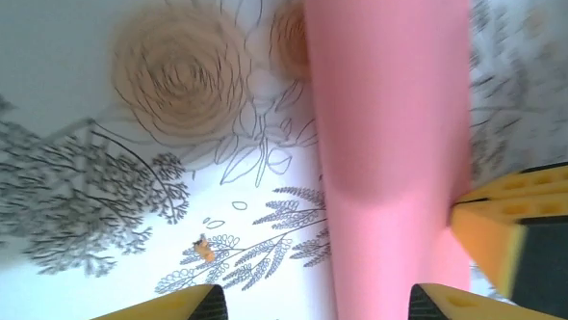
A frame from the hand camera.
Is 40 mm more than the distance from the fingertips to the pink paper @ (389, 42)?
Answer:
no
does the sheet @ (113, 184) fall within 36 mm of gripper tips
Answer:
no
